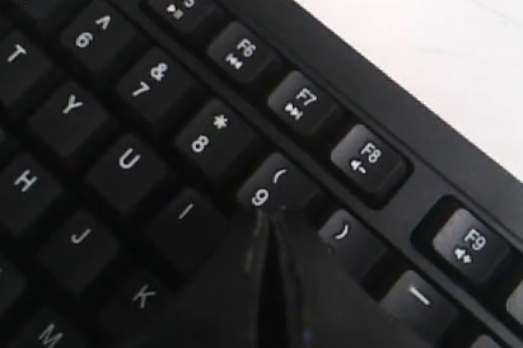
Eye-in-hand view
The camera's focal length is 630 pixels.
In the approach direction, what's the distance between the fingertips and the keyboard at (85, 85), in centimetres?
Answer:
~4.0cm
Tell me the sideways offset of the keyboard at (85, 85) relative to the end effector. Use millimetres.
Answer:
left by 42mm
